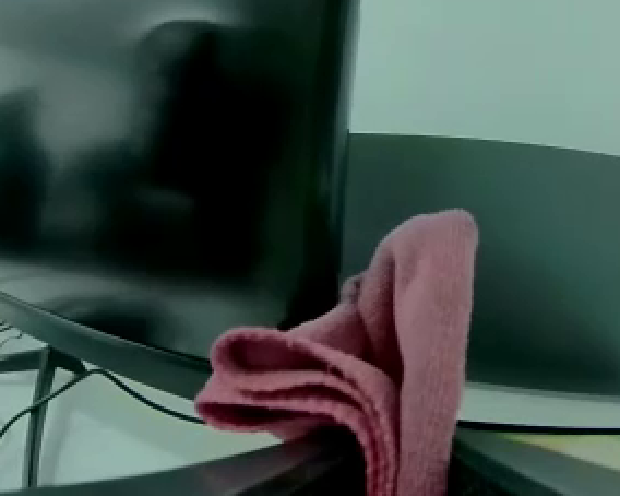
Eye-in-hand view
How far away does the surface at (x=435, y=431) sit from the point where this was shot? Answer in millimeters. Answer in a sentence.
From the viewpoint of this photo, the surface at (x=435, y=431) is 75 millimeters away.

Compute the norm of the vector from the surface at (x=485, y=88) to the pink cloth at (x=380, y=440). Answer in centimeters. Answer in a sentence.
The real-world distance between the surface at (x=485, y=88) and the pink cloth at (x=380, y=440) is approximately 39 centimeters.

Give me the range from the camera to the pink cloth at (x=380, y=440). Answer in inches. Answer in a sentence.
From the viewpoint of this photo, the pink cloth at (x=380, y=440) is 3 inches away.

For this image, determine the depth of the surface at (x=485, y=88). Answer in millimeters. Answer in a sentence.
The camera sees the surface at (x=485, y=88) at a depth of 326 millimeters.

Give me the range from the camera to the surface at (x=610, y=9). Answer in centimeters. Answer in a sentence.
The depth of the surface at (x=610, y=9) is 25 centimeters.

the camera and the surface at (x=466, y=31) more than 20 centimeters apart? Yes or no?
Yes

